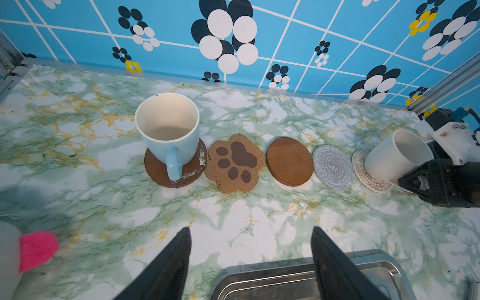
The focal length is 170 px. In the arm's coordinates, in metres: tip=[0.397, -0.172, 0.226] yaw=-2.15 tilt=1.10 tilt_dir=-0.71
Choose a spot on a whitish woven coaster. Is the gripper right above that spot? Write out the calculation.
Whitish woven coaster: pixel (364, 175)
Going straight down, the gripper lands at: (214, 256)
Offset right in the image ≈ 0.340 m
Offset up in the image ≈ 0.156 m
Image right, in the arm's axes = (cos(yaw), sin(yaw)) = (cos(-2.15), sin(-2.15)) = (-0.547, -0.837)
Image up, in the arm's axes = (-sin(yaw), cos(yaw)) = (0.837, -0.547)
Move = offset right * image right + offset up * image up = 0.340 * (-0.547, -0.837) + 0.156 * (0.837, -0.547) = (-0.055, -0.370) m
Goal = tip + move = (0.397, -0.172) + (-0.055, -0.370) = (0.342, -0.542) m
Length of the move = sqrt((-0.055)^2 + (-0.370)^2) = 0.374 m
Lined up (within 0.02 m)? 0.374 >= 0.02, so no
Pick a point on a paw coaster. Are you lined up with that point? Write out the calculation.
Paw coaster: pixel (235, 163)
Going straight down, the gripper lands at: (214, 256)
Offset right in the image ≈ 0.025 m
Offset up in the image ≈ 0.153 m
Image right, in the arm's axes = (cos(yaw), sin(yaw)) = (cos(-2.15), sin(-2.15)) = (-0.547, -0.837)
Image up, in the arm's axes = (-sin(yaw), cos(yaw)) = (0.837, -0.547)
Move = offset right * image right + offset up * image up = 0.025 * (-0.547, -0.837) + 0.153 * (0.837, -0.547) = (0.114, -0.105) m
Goal = tip + move = (0.397, -0.172) + (0.114, -0.105) = (0.511, -0.277) m
Length of the move = sqrt(0.114^2 + (-0.105)^2) = 0.155 m
Lined up (within 0.02 m)? 0.155 >= 0.02, so no
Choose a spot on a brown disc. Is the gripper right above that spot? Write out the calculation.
Brown disc: pixel (158, 174)
Going straight down, the gripper lands at: (214, 256)
Offset right in the image ≈ -0.115 m
Offset up in the image ≈ 0.117 m
Image right, in the arm's axes = (cos(yaw), sin(yaw)) = (cos(-2.15), sin(-2.15)) = (-0.547, -0.837)
Image up, in the arm's axes = (-sin(yaw), cos(yaw)) = (0.837, -0.547)
Move = offset right * image right + offset up * image up = -0.115 * (-0.547, -0.837) + 0.117 * (0.837, -0.547) = (0.161, 0.032) m
Goal = tip + move = (0.397, -0.172) + (0.161, 0.032) = (0.558, -0.140) m
Length of the move = sqrt(0.161^2 + 0.032^2) = 0.164 m
Lined up (within 0.02 m)? 0.164 >= 0.02, so no
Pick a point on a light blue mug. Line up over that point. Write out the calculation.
Light blue mug: pixel (168, 127)
Going straight down, the gripper lands at: (214, 256)
Offset right in the image ≈ -0.105 m
Offset up in the image ≈ 0.175 m
Image right, in the arm's axes = (cos(yaw), sin(yaw)) = (cos(-2.15), sin(-2.15)) = (-0.547, -0.837)
Image up, in the arm's axes = (-sin(yaw), cos(yaw)) = (0.837, -0.547)
Move = offset right * image right + offset up * image up = -0.105 * (-0.547, -0.837) + 0.175 * (0.837, -0.547) = (0.204, -0.008) m
Goal = tip + move = (0.397, -0.172) + (0.204, -0.008) = (0.601, -0.180) m
Length of the move = sqrt(0.204^2 + (-0.008)^2) = 0.204 m
Lined up already (within 0.02 m)? 0.204 >= 0.02, so no
